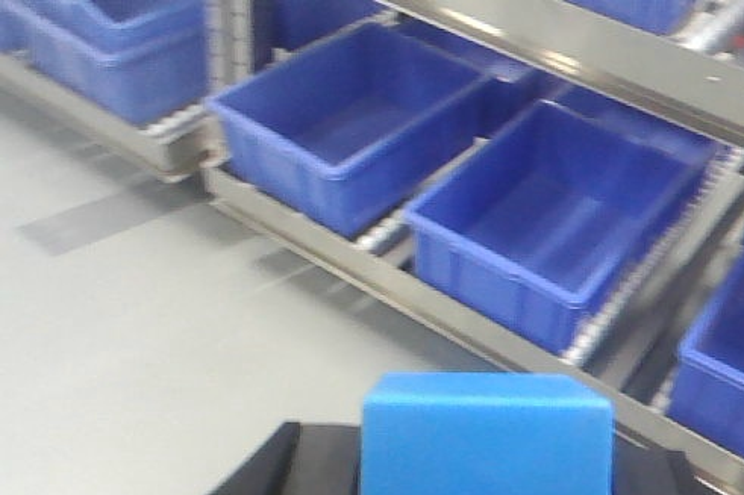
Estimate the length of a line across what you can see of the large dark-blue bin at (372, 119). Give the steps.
Real span: about 51.9 cm
Endpoints: (251, 181), (472, 69)
Span in pixels = sqrt((472 - 251)^2 + (181 - 69)^2) = 248 px
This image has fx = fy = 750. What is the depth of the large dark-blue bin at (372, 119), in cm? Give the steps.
Depth = focal length * real span / span in pixels = 750 * 51.9 / 248 = 157.0 cm
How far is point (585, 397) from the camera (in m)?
0.106
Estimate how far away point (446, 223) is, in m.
1.369
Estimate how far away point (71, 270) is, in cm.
146.9
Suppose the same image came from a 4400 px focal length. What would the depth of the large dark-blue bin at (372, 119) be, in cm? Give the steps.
Depth = focal length * real span / span in pixels = 4400 * 51.9 / 248 = 920.8 cm
